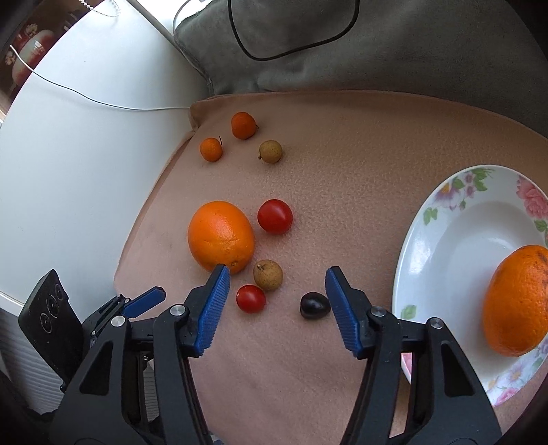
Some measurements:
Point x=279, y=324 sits 160 millimeters from the camera.
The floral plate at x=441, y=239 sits 114 millimeters from the camera.
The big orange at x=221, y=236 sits 173 millimeters from the camera.
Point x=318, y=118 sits 241 millimeters from the camera.
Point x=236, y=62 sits 280 millimeters from the camera.
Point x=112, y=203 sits 311 millimeters from the camera.
